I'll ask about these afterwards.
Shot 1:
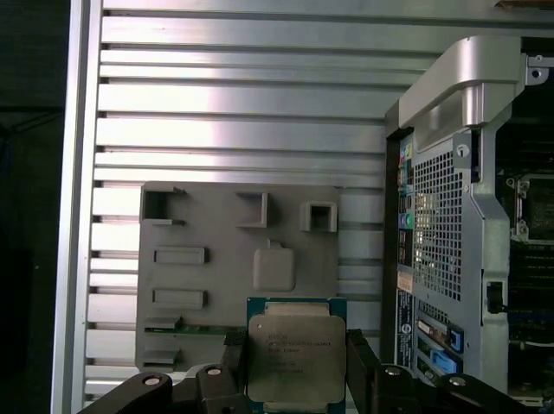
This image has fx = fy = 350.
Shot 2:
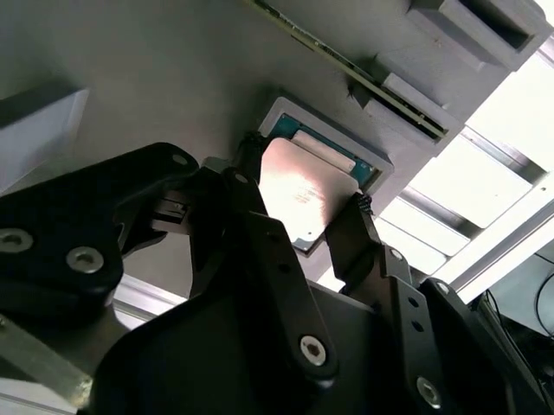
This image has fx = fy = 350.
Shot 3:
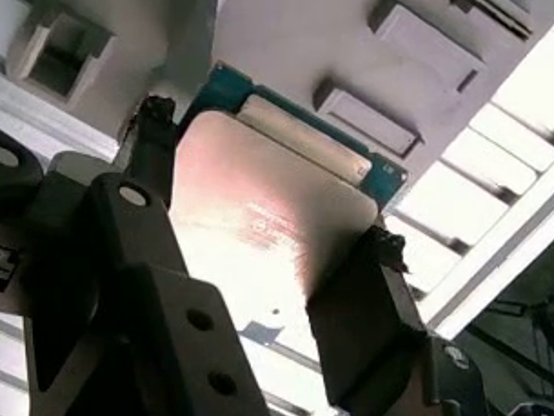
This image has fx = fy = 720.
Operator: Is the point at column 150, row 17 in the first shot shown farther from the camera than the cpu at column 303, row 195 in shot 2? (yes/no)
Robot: yes
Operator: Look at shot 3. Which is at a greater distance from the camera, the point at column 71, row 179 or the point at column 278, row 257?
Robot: the point at column 278, row 257
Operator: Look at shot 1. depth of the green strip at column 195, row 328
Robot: 36.4 centimeters
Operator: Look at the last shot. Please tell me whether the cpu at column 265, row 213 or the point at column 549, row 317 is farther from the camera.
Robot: the point at column 549, row 317
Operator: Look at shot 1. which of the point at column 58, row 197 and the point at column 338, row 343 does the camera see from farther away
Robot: the point at column 58, row 197
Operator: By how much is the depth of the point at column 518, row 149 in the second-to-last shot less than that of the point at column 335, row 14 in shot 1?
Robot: 23.6 centimeters
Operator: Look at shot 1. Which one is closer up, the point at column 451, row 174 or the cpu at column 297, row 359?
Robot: the cpu at column 297, row 359
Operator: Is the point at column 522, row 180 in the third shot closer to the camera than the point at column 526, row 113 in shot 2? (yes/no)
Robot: no
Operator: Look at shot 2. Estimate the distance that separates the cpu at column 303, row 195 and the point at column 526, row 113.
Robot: 10.5 centimeters
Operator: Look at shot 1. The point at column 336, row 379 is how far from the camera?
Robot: 14.8 centimeters
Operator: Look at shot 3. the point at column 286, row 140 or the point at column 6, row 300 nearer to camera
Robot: the point at column 6, row 300
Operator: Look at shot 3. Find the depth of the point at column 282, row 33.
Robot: 35.9 centimeters
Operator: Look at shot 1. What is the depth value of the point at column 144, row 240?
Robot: 37.7 centimeters
